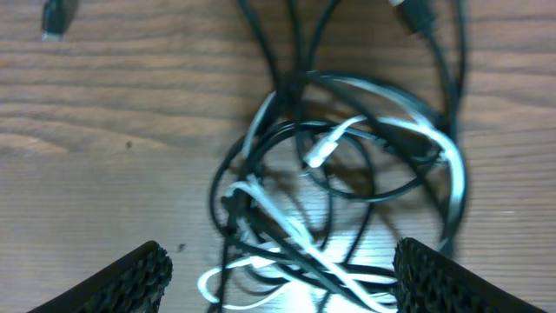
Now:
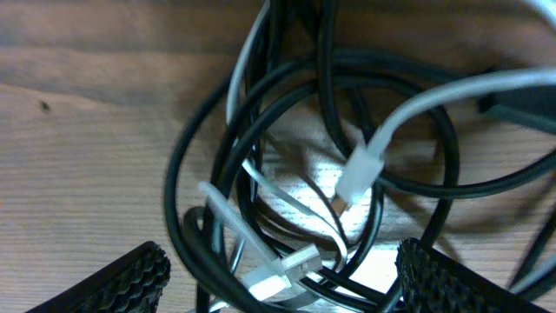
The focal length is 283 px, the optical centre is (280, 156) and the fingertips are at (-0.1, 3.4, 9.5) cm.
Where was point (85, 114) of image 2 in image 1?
[154, 150]
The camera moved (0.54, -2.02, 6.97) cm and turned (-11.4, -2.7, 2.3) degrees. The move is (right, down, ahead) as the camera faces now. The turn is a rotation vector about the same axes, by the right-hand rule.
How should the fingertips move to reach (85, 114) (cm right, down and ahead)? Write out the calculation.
Same point in image 1: (154, 150)
Lens distortion: small
With the camera's turn undone = (154, 150) rotated by (11.4, 2.7, -2.3) degrees = (166, 98)
Disparity in x = 166 − 85 = 81 px
Pixels from centre = 166 − 280 = -114 px
Depth = (focal length × move right − pixels from centre × move ahead) ÷ disparity = (283 × 0.54 − (-114) × 6.97) ÷ 81 = (152.82 − (-794.58)) ÷ 81 = 947.4 ÷ 81 = 11.7 cm
Right of the camera ≈ -8.2 cm
Down from the camera ≈ -1.8 cm
From the fingertips = (right, down, depth) − fingertips = (-8.2, -1.8, 11.7) − (-0.1, 3.4, 9.5) = (-8.1, -5.2, 2.2) cm
If I closed now, would that point be between the fingertips? no
